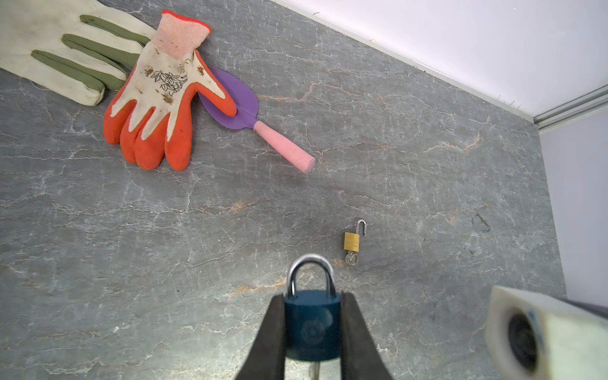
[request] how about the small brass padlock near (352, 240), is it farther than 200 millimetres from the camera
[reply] yes
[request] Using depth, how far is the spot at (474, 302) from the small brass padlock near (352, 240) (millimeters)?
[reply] around 257 millimetres
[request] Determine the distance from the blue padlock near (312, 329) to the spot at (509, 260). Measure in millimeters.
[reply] around 533 millimetres
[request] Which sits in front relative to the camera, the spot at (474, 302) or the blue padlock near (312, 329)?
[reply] the blue padlock near (312, 329)
